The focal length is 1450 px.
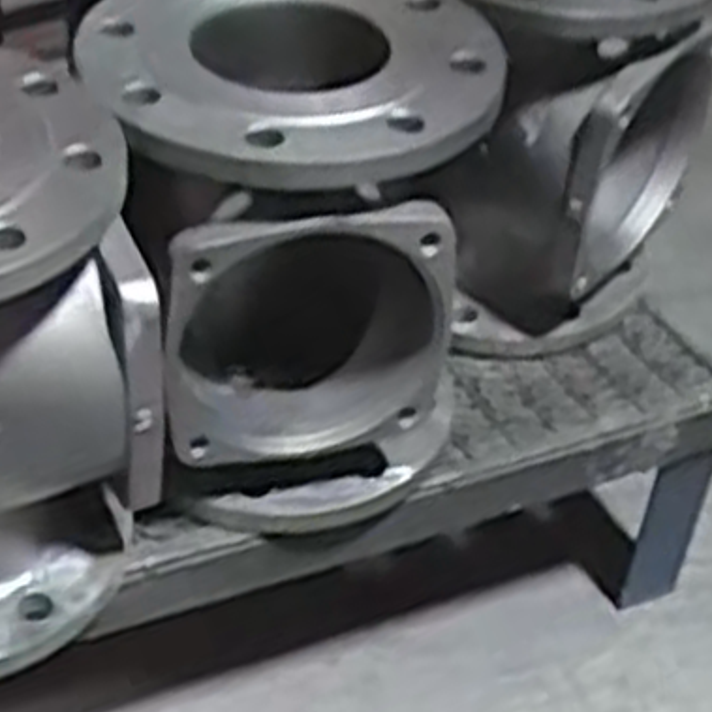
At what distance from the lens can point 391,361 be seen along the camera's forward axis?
81.3cm

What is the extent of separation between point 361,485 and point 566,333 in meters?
0.197

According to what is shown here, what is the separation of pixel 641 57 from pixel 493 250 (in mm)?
154

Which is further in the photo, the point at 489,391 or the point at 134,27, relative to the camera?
the point at 489,391

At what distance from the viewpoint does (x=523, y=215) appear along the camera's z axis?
912 mm

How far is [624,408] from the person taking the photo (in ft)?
3.012

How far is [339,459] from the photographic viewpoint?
2.716ft

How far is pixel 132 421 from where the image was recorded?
2.248 feet

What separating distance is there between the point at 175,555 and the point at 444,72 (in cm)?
30.2

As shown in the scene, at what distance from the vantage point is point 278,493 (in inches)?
32.58

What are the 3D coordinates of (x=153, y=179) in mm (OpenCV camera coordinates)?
(-96, -84, 688)

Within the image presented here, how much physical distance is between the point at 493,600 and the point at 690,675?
0.147 m

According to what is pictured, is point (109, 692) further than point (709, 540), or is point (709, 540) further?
point (709, 540)

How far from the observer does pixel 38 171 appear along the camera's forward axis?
0.631 m

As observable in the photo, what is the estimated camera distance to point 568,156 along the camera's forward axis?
2.757 feet

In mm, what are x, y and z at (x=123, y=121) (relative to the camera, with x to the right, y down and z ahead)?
(-111, -111, 689)

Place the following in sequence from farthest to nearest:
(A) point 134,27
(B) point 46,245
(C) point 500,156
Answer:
(C) point 500,156, (A) point 134,27, (B) point 46,245

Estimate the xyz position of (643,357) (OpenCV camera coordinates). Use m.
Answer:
(0.187, 0.001, 0.955)

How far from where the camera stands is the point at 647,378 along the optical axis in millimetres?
939

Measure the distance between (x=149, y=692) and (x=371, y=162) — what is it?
1.514ft

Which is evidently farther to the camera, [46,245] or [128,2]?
[128,2]

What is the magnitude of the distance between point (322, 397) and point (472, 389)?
148 mm

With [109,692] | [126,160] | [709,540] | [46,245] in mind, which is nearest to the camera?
[46,245]
